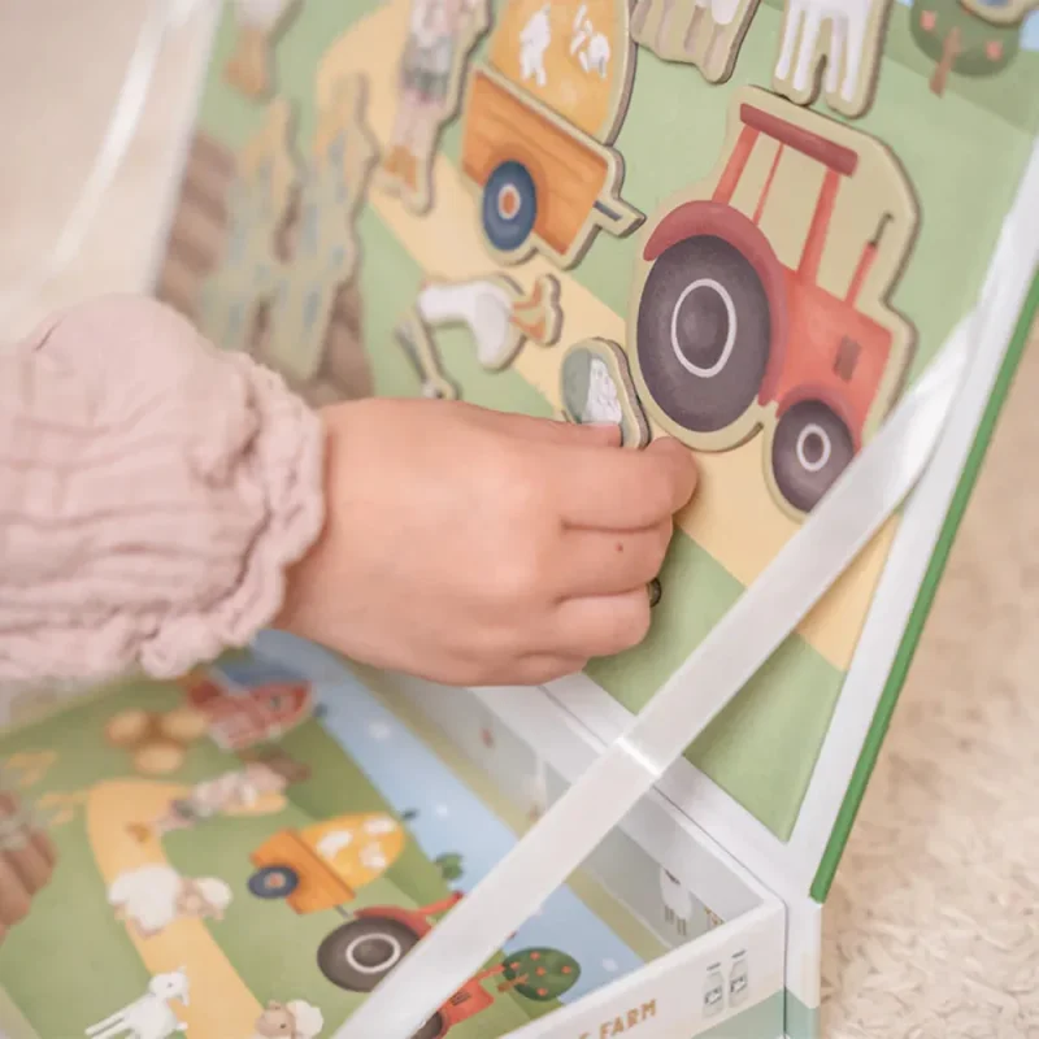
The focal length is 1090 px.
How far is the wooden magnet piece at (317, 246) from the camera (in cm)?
47.4
